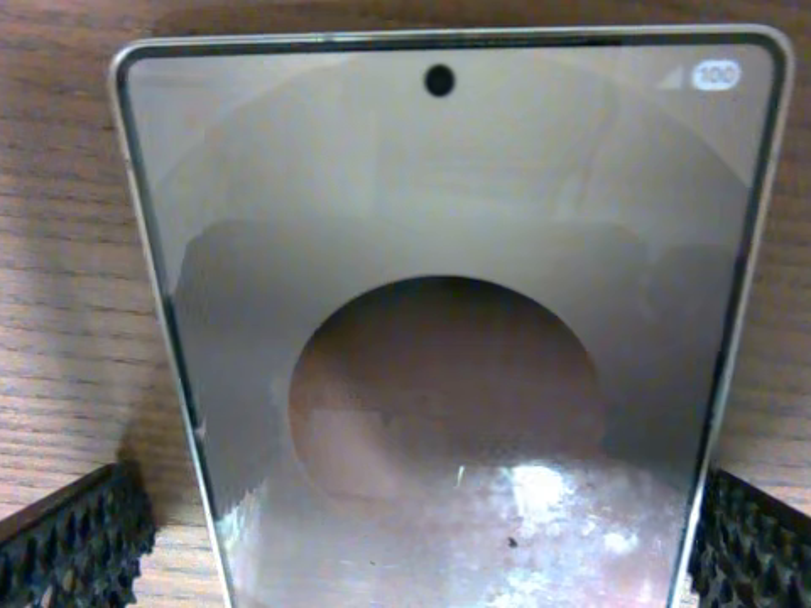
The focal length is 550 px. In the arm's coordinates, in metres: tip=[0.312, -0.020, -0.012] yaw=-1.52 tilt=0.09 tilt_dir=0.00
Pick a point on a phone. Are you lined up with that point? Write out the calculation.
Phone: at (450, 208)
Where the gripper would land: (425, 498)
Error right in the image: about 0.003 m
Error up in the image: about 0.053 m
Image right, in the arm's axes = (cos(yaw), sin(yaw)) = (cos(-1.52), sin(-1.52)) = (0.051, -0.999)
Image up, in the arm's axes = (-sin(yaw), cos(yaw)) = (0.999, 0.051)
Move = error right * image right + error up * image up = 0.003 * (0.051, -0.999) + 0.053 * (0.999, 0.051) = (0.053, 0.000) m
New position = tip + move = (0.312, -0.020) + (0.053, 0.000) = (0.365, -0.020) m
Length of the move = sqrt(0.053^2 + 0.000^2) = 0.053 m
Lined up (within 0.02 m)? 0.053 >= 0.02, so no
